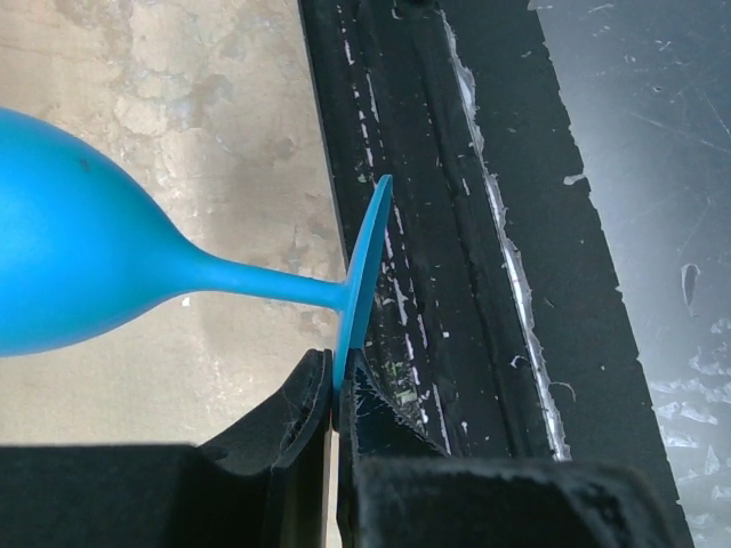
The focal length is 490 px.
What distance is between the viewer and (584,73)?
0.875 ft

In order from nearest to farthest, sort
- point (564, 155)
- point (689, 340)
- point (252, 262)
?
point (689, 340) → point (564, 155) → point (252, 262)

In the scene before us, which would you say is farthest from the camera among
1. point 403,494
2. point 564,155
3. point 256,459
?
point 564,155

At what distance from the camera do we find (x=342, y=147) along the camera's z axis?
0.949ft

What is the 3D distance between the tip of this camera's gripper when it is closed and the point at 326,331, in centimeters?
12.4

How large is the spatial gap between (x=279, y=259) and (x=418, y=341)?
0.09 m

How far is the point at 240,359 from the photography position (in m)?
0.28

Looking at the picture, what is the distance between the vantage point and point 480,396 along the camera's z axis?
0.811 feet

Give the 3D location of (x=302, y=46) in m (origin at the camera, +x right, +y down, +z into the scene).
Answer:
(-0.040, -0.143, 0.308)

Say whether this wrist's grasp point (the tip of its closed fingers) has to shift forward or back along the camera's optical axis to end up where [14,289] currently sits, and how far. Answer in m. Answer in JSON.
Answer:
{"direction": "back", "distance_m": 0.023}

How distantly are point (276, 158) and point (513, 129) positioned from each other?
5.39 inches

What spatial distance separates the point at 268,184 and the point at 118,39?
0.521 ft

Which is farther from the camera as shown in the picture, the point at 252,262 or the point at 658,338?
the point at 252,262

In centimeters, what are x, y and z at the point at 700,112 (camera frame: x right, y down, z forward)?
(17.3, -8.3, 25.2)

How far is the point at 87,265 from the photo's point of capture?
0.428 feet

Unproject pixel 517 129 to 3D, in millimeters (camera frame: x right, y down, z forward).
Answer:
(83, -78, 267)

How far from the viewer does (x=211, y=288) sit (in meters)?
0.15

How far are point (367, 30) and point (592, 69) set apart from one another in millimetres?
132

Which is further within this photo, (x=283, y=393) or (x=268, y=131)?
(x=268, y=131)

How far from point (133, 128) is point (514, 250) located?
25.0 cm

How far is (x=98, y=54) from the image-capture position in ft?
1.09

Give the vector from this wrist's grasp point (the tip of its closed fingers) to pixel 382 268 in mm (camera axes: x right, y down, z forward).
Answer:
(17, -29, 122)

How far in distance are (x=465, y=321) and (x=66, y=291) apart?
0.18m

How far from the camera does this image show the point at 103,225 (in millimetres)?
133

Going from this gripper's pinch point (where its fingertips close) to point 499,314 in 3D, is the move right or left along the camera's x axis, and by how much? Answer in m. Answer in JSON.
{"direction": "right", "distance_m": 0.077}

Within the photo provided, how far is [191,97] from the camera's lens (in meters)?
0.31

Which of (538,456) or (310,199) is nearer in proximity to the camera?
(538,456)
